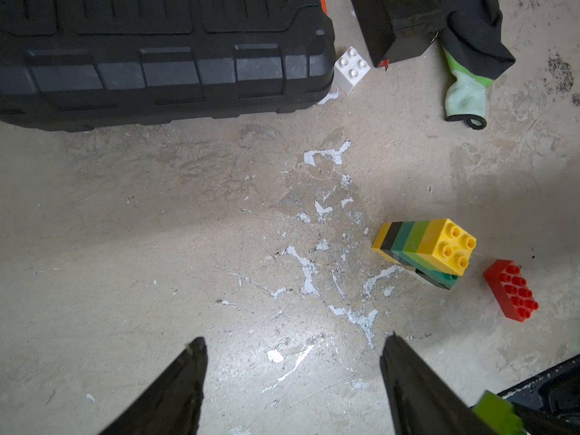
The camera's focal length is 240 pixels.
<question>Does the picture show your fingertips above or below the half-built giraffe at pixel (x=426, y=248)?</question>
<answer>below</answer>
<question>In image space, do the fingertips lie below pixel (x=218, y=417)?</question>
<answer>no</answer>
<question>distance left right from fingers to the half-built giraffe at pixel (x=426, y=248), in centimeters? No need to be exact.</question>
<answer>10 to the right</answer>
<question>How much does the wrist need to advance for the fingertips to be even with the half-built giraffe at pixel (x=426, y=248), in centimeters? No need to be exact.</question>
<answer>10</answer>
